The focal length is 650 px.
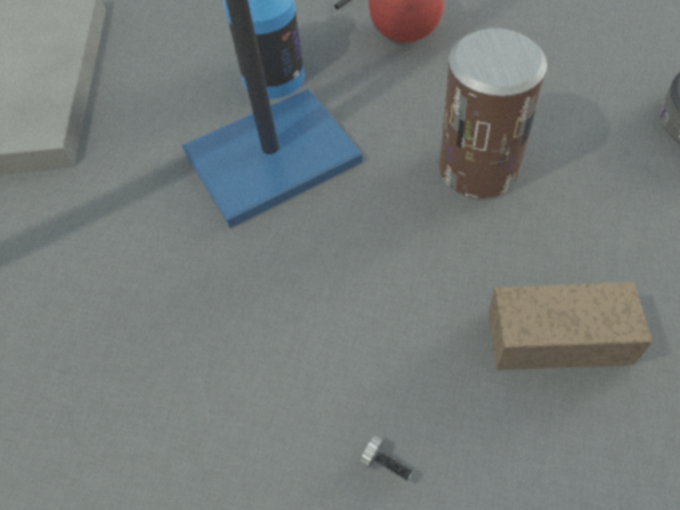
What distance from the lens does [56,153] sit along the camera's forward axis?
0.55 m

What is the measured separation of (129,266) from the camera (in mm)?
504

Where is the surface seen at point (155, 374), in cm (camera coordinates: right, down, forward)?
(-12.6, 8.1, 45.7)

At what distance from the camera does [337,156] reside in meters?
0.53

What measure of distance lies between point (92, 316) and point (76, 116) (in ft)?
0.64

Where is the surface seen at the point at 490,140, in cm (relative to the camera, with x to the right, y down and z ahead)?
(10.7, -8.1, 45.3)

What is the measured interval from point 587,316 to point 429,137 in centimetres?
21.3

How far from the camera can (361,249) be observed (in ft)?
1.64

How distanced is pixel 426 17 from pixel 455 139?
0.17 metres

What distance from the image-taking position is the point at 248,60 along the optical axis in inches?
17.68

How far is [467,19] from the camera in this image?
24.93 inches

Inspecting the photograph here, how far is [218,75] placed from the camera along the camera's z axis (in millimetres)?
611

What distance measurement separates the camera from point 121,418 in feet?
1.45
